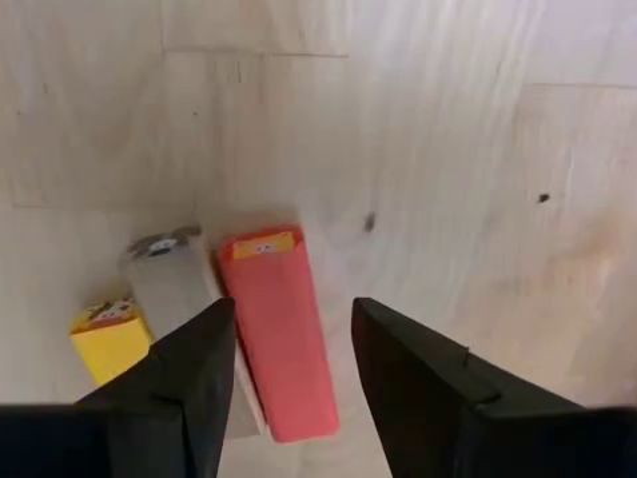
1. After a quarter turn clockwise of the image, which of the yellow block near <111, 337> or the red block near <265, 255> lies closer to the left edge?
The yellow block.
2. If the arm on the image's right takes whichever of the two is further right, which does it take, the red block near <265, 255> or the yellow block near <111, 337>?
The red block.
